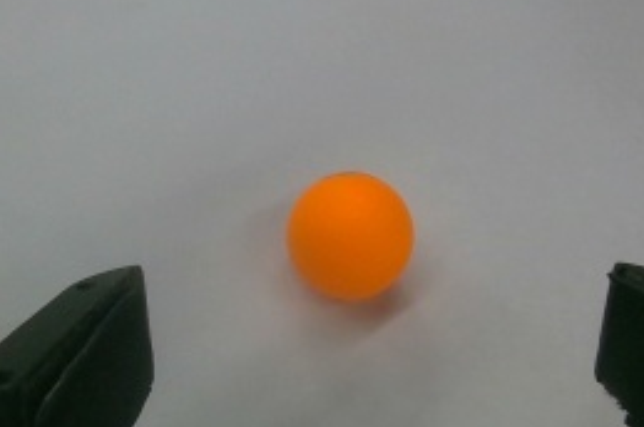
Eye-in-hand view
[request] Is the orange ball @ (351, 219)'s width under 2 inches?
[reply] yep
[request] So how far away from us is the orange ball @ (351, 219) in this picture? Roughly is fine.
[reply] About 6 inches.
